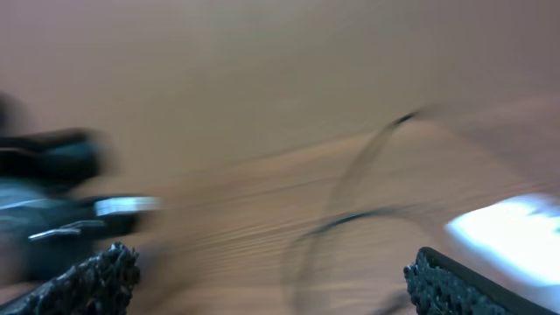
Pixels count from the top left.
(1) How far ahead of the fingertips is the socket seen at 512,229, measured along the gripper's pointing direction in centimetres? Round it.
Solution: Looks like 14 centimeters.
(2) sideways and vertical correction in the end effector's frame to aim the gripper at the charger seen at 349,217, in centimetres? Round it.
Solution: The gripper should go 9 centimeters right and 16 centimeters down.
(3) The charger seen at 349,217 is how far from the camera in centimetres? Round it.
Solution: Looks like 38 centimeters.
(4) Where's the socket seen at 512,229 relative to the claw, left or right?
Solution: My answer: right.
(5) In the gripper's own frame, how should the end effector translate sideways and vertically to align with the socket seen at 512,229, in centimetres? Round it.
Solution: The in-plane displacement from the gripper axis to the socket seen at 512,229 amounts to 22 centimeters right and 10 centimeters down.
